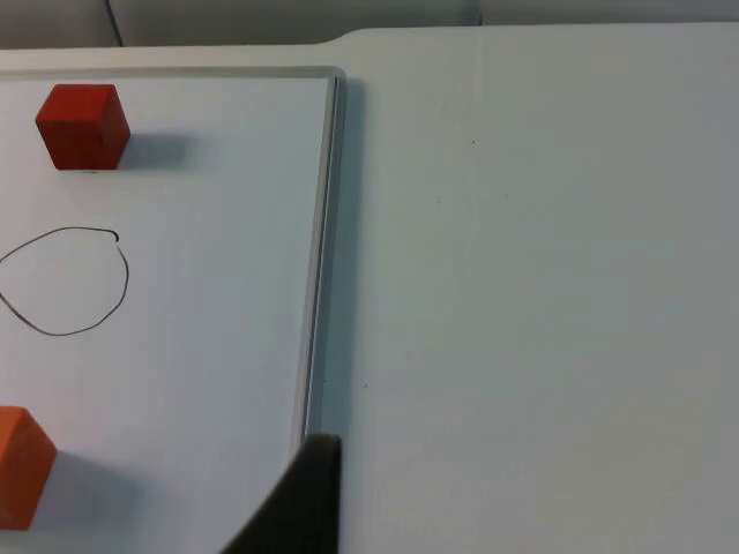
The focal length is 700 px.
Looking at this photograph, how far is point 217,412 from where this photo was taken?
430mm

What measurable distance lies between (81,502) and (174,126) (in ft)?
1.131

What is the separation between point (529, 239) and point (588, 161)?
0.347 feet

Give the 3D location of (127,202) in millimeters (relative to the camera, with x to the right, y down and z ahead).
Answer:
(-189, -74, 555)

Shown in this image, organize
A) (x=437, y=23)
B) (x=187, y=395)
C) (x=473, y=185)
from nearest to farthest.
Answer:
(x=187, y=395)
(x=473, y=185)
(x=437, y=23)

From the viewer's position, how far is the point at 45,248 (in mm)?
525

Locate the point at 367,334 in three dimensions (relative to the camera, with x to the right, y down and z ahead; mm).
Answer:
(0, 25, 469)

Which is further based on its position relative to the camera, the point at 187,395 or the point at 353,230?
the point at 353,230

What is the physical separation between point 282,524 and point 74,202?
0.532 m

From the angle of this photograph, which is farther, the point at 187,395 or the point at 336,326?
the point at 336,326

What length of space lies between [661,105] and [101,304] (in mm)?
488

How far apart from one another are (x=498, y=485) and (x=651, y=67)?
45.0 centimetres

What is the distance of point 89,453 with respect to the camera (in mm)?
416

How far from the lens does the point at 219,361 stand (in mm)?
454

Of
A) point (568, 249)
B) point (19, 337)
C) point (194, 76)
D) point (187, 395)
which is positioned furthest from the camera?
point (194, 76)

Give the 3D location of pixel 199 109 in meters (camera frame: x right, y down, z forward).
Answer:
(-0.152, -0.169, 0.635)

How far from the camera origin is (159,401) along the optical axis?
1.433 feet

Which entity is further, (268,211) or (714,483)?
(268,211)

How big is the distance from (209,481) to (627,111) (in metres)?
0.463

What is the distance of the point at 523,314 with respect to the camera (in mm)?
474

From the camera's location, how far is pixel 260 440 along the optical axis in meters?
0.417

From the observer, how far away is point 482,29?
71.3cm

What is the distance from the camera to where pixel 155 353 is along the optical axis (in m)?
0.460
